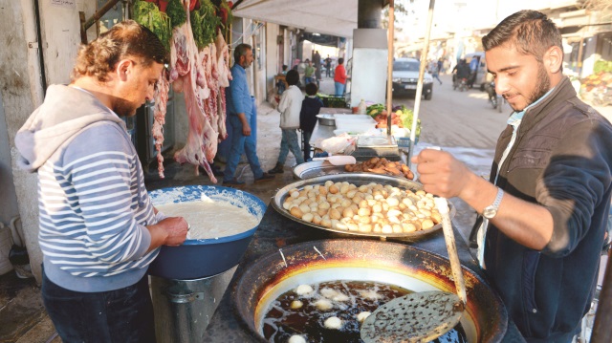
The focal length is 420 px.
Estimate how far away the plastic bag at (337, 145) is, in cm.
412.1
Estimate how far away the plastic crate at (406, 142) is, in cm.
475.4
